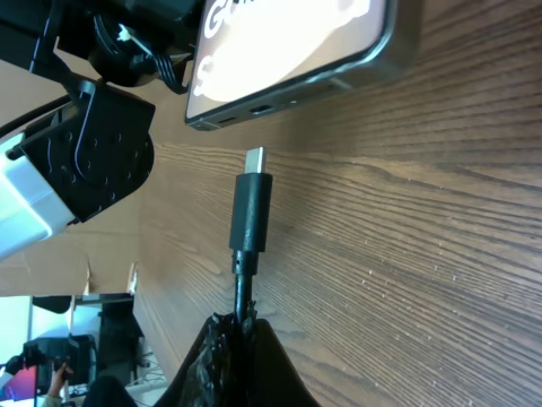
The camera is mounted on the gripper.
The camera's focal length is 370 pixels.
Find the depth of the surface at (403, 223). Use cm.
26.2
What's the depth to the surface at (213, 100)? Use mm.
102
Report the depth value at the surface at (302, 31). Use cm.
7.5
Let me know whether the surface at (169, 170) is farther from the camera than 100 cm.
No
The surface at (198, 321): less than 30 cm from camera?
No
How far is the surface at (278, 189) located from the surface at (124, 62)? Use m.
0.220
